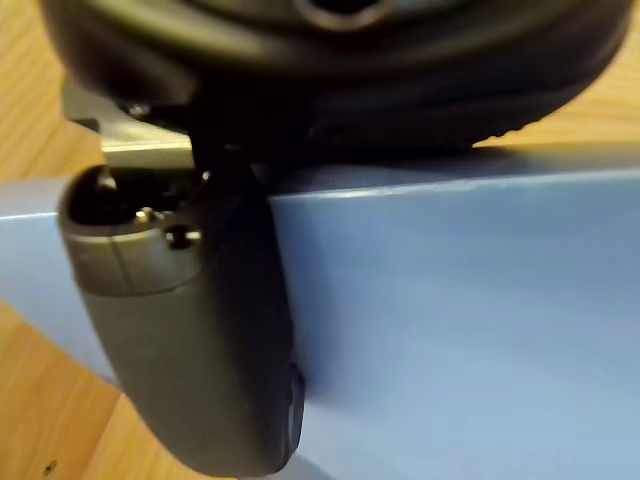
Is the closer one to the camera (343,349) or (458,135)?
(458,135)

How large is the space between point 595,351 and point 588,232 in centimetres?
3.4

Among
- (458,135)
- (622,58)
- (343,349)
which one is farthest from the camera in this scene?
(622,58)

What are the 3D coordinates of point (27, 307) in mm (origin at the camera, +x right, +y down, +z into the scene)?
(-106, 22, 105)

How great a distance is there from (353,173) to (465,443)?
0.09 metres

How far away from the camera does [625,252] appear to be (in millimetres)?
62

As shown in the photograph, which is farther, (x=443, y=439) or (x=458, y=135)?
(x=443, y=439)

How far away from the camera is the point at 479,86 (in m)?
0.05

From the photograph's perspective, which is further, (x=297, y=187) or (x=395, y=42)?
(x=297, y=187)

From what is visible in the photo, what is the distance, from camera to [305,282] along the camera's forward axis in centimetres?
7.5

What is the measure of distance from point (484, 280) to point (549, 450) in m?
0.07

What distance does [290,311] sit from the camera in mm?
75

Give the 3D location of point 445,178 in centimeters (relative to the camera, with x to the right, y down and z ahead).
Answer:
(2.4, -1.3, 6.0)

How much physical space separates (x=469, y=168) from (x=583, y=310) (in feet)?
0.14

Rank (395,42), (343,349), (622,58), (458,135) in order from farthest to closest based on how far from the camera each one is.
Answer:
1. (622,58)
2. (343,349)
3. (458,135)
4. (395,42)

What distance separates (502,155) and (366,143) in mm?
30

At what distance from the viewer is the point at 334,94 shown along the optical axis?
47 mm

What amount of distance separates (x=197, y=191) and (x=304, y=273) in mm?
32

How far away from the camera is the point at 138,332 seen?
0.169 ft

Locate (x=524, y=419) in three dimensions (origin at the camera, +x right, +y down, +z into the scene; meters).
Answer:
(0.057, 0.051, 0.087)

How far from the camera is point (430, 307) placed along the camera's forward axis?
0.07 meters

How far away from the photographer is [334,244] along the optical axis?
69 mm

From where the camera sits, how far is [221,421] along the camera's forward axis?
61 mm
